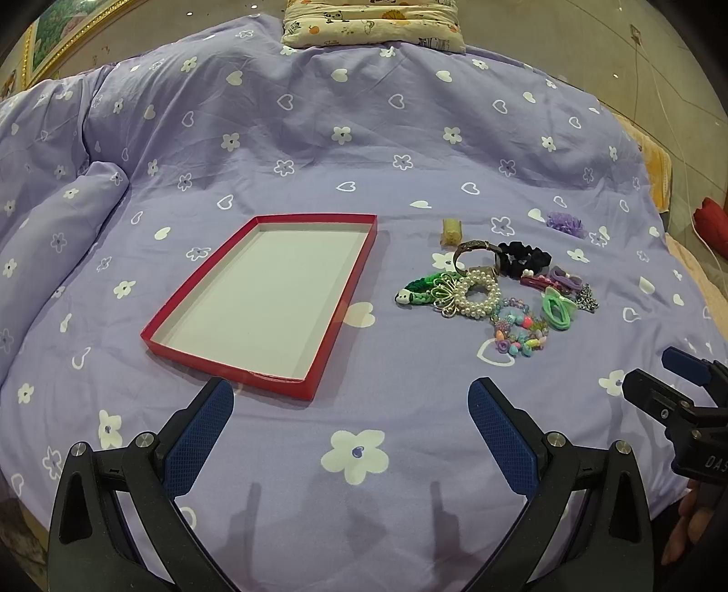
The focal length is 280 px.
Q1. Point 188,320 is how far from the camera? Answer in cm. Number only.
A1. 29.7

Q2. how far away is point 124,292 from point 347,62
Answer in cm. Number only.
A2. 62.9

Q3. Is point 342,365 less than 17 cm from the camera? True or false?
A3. False

